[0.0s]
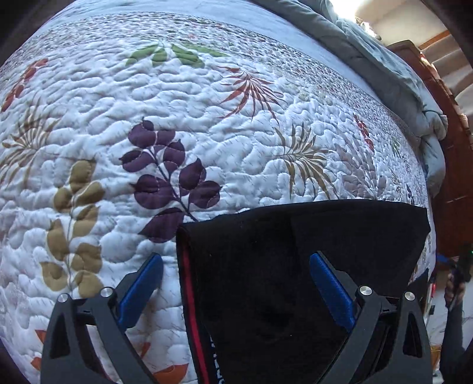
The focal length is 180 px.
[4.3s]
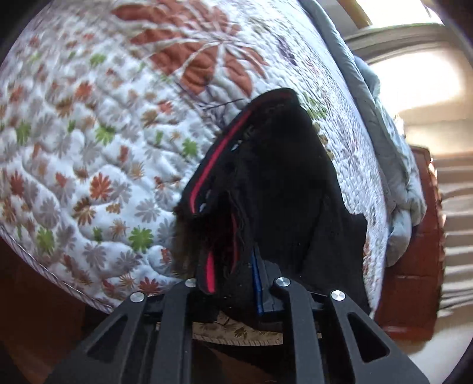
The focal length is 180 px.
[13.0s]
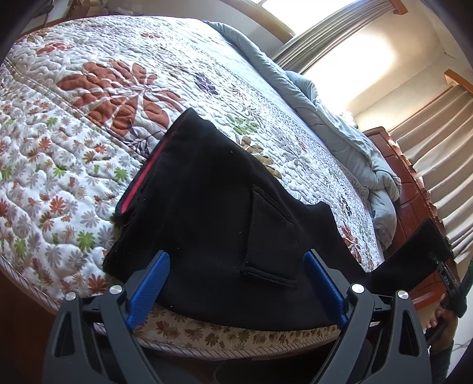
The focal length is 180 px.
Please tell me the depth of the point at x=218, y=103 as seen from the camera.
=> 12.8 inches.
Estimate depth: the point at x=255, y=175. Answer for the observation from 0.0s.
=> 5.9 inches.
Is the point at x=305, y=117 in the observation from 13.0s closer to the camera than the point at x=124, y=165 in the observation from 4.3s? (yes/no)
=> No.
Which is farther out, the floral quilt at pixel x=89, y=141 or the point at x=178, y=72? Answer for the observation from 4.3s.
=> The point at x=178, y=72.
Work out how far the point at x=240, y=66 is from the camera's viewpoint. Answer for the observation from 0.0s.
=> 7.6 inches.
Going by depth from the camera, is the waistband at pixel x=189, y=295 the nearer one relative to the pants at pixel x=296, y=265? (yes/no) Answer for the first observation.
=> Yes.
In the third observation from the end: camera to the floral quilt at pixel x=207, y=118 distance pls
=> 5.7 inches.
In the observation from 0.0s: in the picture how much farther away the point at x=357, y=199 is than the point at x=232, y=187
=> 2.0 inches.
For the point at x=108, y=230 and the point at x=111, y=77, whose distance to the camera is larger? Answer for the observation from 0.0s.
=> The point at x=111, y=77.
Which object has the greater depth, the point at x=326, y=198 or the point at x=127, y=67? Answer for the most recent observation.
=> The point at x=326, y=198.
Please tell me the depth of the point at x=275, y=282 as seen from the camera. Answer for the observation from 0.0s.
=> 4.9 inches.
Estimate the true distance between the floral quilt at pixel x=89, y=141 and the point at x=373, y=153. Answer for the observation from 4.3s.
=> 41.3 inches.
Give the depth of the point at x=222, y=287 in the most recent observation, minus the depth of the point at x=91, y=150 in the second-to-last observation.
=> 2.1 inches.
